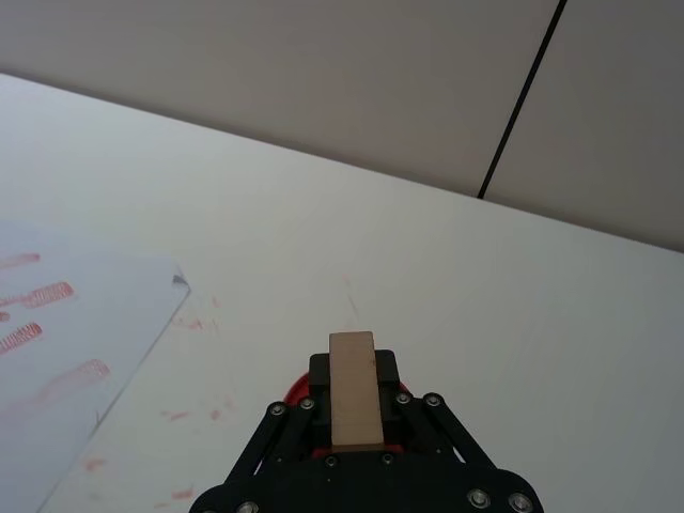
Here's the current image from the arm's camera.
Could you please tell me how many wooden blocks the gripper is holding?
The gripper is holding one wooden block.
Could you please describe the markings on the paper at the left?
Reddish smudges and striped prints
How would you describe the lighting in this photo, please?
Rather dim and uneven
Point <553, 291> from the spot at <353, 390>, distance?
Around 7.5 inches.
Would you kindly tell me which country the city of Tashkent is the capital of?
Tashkent is the capital of Uzbekistan.
